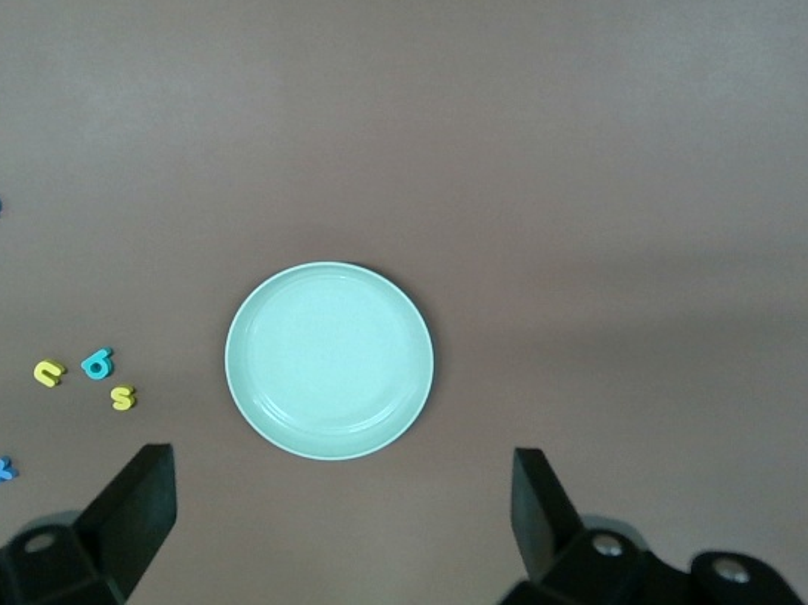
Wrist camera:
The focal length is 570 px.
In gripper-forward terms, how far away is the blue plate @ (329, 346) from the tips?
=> 39.3 centimetres
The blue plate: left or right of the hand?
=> left
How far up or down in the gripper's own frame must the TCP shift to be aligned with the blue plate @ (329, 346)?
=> down by 7.9 centimetres
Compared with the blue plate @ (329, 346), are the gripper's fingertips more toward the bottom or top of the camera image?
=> bottom
